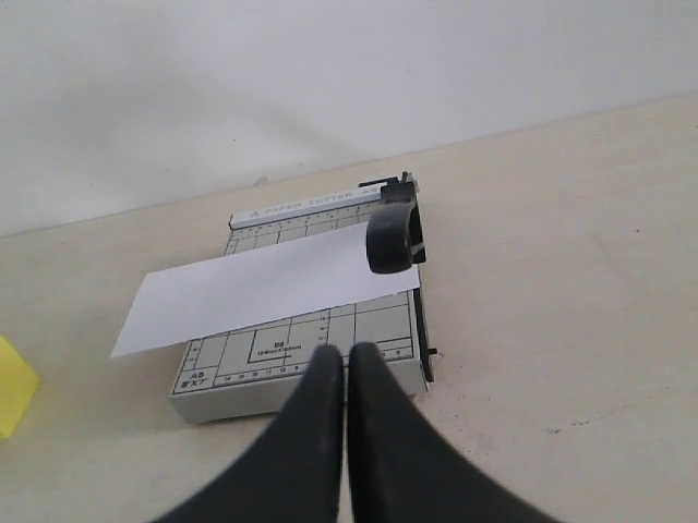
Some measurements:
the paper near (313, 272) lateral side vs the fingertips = left
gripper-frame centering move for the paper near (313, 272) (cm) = 2.4 left, then 11.1 down
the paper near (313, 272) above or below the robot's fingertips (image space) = above
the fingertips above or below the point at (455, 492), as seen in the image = above
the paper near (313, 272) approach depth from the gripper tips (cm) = 30.8
